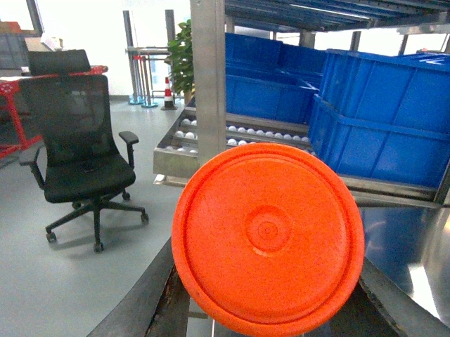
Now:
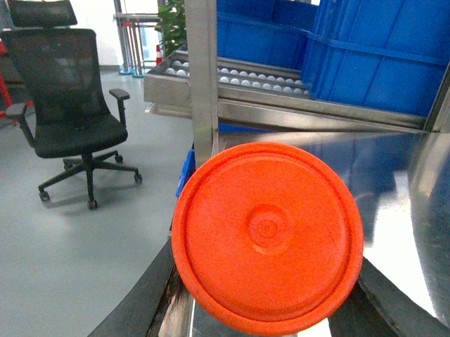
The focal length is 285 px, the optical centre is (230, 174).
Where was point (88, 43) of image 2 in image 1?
[100, 87]
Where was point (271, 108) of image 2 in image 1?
hidden
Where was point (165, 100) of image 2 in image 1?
[174, 172]
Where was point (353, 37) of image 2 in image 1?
[360, 114]
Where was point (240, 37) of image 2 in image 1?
[247, 94]
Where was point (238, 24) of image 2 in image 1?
[246, 83]
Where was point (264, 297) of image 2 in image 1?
moved
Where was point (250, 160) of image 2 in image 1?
moved
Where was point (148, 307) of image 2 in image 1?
on the gripper
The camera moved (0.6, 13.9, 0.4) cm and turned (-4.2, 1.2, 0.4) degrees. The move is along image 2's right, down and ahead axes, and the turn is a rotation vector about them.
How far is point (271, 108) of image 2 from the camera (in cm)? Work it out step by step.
In image 1: hidden, so can't triangulate
Estimated depth ≈ 74.4 cm
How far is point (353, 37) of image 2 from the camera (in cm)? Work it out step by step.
In image 1: (360, 114)
Lens distortion: small
Corrected for the turn = (360, 114) rotated by (4.2, -1.2, -0.4) degrees = (355, 92)
Disparity in y = 92 - 37 = 55 px
Pixels from centre = 92 - 174 = -82 px
Depth = (focal length * move down - pixels from centre * move ahead) / disparity = (285 * 13.9 - (-82) * 0.4) / 55 = (3961.5 - (-32.8)) / 55 = 3994.3 / 55 = 72.6 cm
